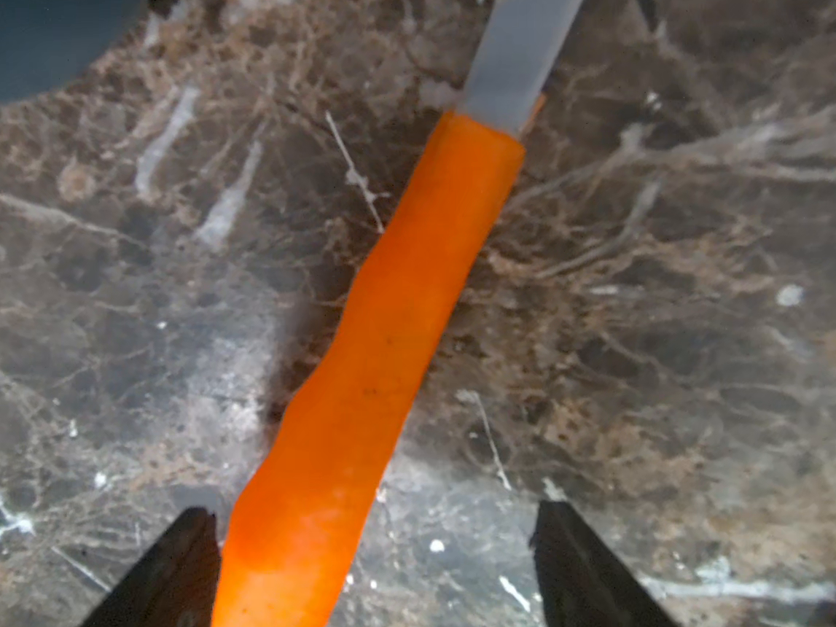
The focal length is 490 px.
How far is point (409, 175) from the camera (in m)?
0.09
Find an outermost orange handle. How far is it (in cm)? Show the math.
Position in the image: (303, 504)
Opposite edges: (298, 390), (399, 432)
Span in pixels = sqrt((399 - 298)^2 + (432 - 390)^2) = 109 px
Actual span ≈ 2.1 cm
Distance = focal length * actual span / span in pixels = 490 * 2.1 / 109 = 9.4 cm
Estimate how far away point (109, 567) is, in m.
0.13
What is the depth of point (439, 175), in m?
0.08
